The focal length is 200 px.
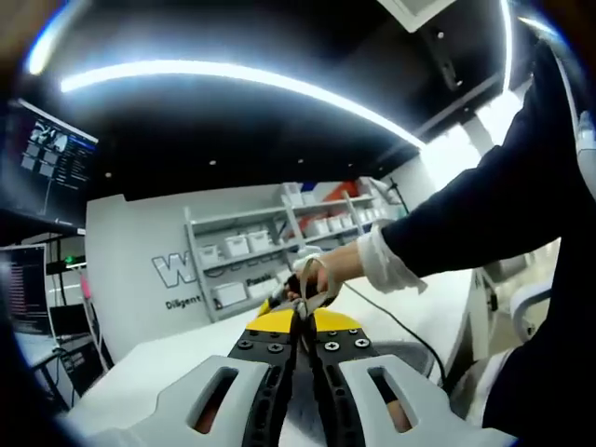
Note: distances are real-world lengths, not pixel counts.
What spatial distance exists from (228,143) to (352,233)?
3244 millimetres

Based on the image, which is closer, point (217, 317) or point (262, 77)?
point (262, 77)

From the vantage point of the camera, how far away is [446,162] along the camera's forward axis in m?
4.567

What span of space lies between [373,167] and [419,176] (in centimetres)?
170.6

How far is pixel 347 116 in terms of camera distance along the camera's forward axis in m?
2.936

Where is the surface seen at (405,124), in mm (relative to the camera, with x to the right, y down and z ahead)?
(2350, -2231, 3620)

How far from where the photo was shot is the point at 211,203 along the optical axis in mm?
3093

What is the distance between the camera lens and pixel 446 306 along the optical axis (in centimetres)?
27.1

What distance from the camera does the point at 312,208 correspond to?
11.559 feet

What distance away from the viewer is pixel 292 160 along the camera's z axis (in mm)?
3534

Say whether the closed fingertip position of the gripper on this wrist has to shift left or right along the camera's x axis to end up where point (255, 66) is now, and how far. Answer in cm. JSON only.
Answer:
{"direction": "left", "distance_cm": 49.3}

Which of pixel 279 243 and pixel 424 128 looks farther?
pixel 424 128

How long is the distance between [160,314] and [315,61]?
12.412ft

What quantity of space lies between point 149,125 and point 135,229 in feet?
5.050

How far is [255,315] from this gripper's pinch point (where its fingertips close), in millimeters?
1002

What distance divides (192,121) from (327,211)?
10.359 ft

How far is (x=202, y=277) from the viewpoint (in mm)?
2001

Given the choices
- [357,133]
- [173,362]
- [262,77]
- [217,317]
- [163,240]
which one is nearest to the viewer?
[173,362]

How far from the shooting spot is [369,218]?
14.520ft

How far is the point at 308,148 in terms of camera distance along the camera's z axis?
338.9cm

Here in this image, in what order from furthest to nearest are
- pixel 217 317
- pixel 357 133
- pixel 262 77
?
1. pixel 357 133
2. pixel 217 317
3. pixel 262 77

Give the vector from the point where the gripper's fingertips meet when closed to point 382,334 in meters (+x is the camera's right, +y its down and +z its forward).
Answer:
(0.154, 0.160, 0.182)

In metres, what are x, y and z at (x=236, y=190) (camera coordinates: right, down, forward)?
(-1.210, -0.596, 3.466)

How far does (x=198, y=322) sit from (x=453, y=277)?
2934mm

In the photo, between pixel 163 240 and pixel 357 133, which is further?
pixel 357 133

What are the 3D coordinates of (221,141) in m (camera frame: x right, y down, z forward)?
(-1.096, -1.111, 2.365)

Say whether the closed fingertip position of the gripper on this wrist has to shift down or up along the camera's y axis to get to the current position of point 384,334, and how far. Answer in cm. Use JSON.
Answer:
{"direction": "down", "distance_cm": 15.8}
